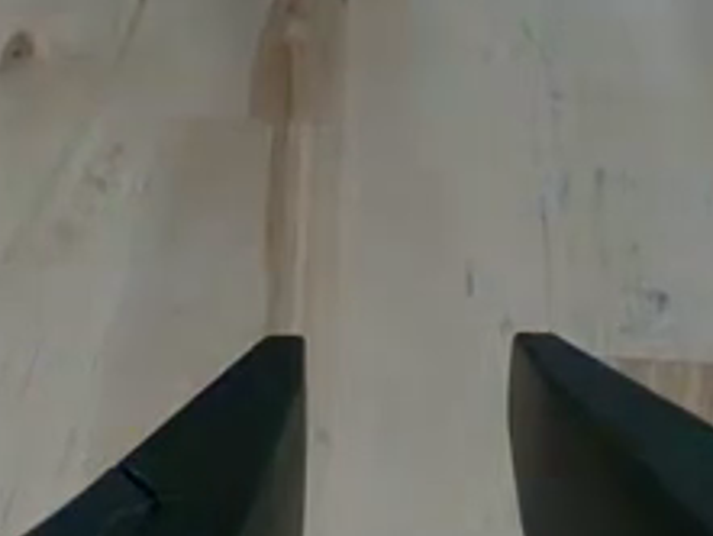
1. Range to the spot at pixel (x=414, y=453)?
Approx. 192 millimeters.
2. How much distance separates the camera from the spot at pixel (x=356, y=250)?
Approx. 222 millimeters.
3. Compute the norm of the vector from the spot at pixel (x=237, y=256) to the spot at pixel (x=659, y=479).
Approx. 153 millimeters.
4. farther from camera: the spot at pixel (x=659, y=479) than the spot at pixel (x=608, y=188)?
No.
5. What is the distance between the spot at pixel (x=11, y=259) and the spot at pixel (x=414, y=453), measured point to point?
Approx. 92 millimeters.
6. How far into the scene is the spot at pixel (x=11, y=259), counting from the camera?
Approx. 215 millimeters.
